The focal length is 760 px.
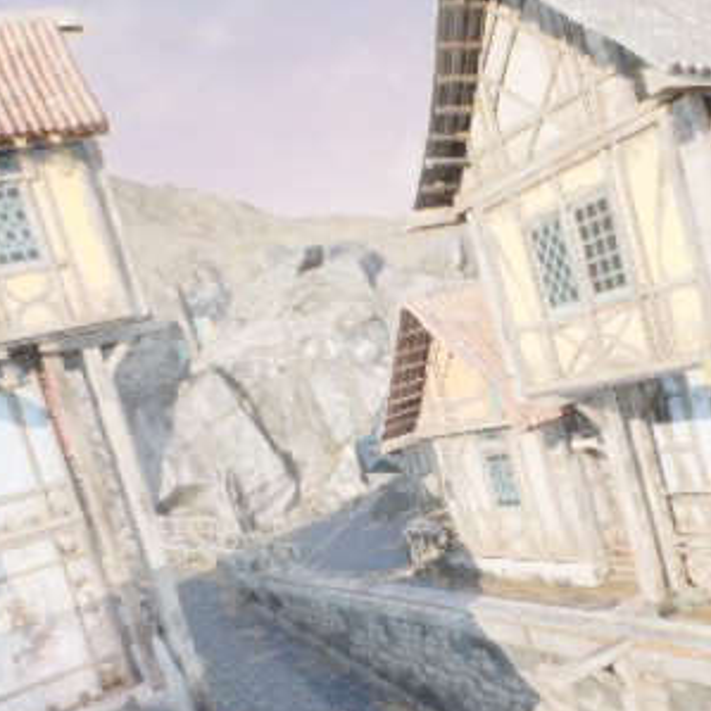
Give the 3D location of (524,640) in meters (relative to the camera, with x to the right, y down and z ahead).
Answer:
(3.00, 5.05, 12.69)

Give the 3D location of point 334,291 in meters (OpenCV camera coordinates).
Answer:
(-1.13, -4.19, 54.15)

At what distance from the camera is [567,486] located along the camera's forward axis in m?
13.9

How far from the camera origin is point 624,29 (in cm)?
815

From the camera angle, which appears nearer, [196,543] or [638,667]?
[638,667]

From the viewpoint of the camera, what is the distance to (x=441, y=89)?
10.9 metres

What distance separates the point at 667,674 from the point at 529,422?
186 inches

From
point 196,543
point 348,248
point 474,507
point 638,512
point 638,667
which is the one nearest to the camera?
point 638,667

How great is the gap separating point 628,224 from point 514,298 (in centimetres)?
237

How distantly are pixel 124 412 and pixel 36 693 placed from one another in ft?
130

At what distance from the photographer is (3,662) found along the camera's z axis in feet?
40.8

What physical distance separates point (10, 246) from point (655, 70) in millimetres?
9850

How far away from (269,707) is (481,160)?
548 inches

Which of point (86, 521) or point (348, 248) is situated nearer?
point (86, 521)

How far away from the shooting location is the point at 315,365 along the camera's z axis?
4991 centimetres

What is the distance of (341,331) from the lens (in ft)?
162

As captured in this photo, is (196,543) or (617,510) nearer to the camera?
(617,510)

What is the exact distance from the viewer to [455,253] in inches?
1899

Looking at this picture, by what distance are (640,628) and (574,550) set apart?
3.32m

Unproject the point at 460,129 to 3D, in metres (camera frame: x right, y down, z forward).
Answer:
(1.60, -3.23, 11.38)

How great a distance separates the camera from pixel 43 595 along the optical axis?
12.8m

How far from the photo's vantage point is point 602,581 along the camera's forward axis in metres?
13.7

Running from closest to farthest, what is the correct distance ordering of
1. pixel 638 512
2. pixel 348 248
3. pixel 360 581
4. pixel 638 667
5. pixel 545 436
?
1. pixel 638 667
2. pixel 638 512
3. pixel 545 436
4. pixel 360 581
5. pixel 348 248
